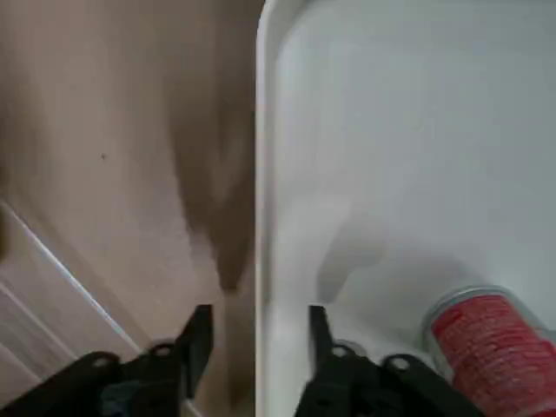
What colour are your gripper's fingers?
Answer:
Black
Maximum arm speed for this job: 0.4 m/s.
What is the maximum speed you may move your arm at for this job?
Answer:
0.4 m/s
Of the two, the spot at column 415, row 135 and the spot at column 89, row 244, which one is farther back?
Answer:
The spot at column 89, row 244.
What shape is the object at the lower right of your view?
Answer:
It is a cylinder, like a drink can.
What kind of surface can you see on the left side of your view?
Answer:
A light brown, wood-like surface
